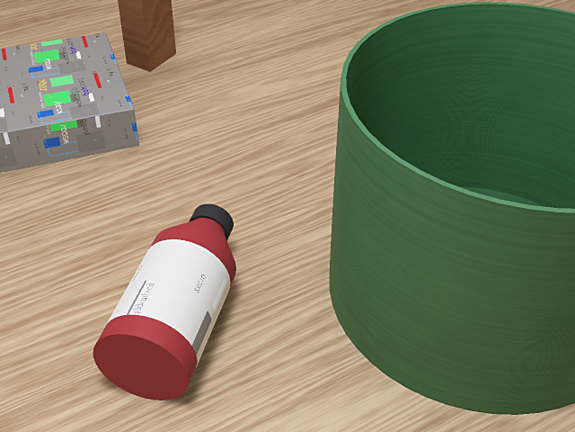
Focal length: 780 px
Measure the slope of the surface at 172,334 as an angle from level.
38°.
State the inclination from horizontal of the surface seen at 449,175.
89°.
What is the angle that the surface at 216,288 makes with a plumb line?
23°.
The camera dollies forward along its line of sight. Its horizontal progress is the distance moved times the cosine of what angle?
42°.
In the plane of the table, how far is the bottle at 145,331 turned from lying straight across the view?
76°.
